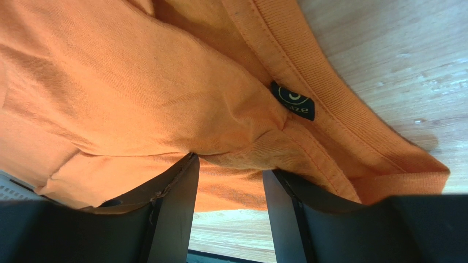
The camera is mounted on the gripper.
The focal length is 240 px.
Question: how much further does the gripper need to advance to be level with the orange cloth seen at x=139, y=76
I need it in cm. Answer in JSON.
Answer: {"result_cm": 1.7}

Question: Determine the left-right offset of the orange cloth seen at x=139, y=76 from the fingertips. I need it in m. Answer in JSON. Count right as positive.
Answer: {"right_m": -0.047}

